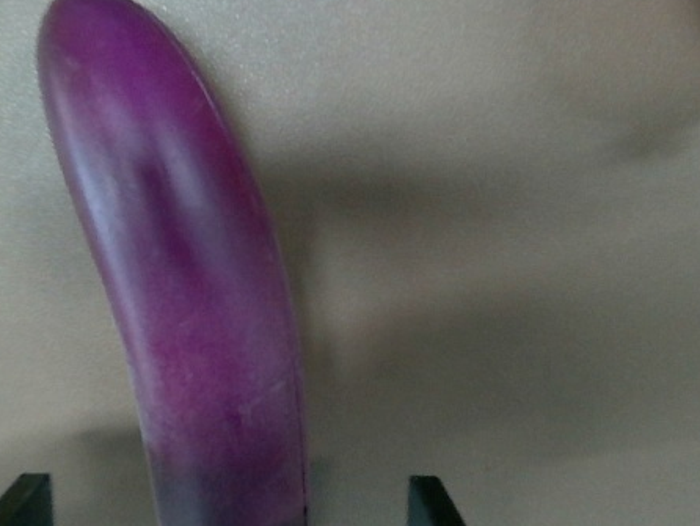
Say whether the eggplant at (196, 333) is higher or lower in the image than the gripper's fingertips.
higher
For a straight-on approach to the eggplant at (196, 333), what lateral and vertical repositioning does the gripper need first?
left: 0.5 cm / up: 4.9 cm
